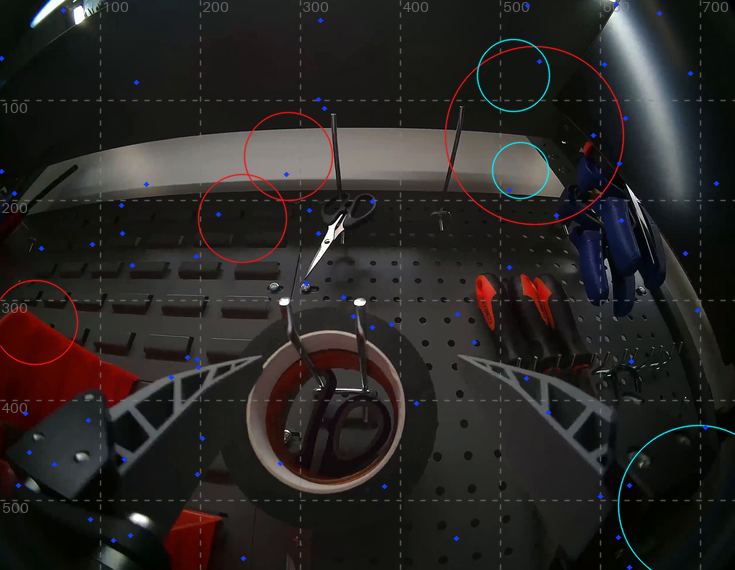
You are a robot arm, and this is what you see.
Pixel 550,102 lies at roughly 0.466 meters from the camera.
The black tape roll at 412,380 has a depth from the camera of 0.147 meters.
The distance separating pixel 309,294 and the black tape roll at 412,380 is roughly 0.189 meters.
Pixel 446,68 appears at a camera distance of 0.433 meters.
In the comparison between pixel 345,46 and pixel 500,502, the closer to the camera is pixel 500,502.
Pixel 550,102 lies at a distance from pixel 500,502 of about 0.625 meters.
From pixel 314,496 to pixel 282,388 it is 0.072 meters.
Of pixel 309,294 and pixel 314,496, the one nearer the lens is pixel 314,496.
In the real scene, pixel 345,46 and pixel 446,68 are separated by 0.169 meters, point to point.
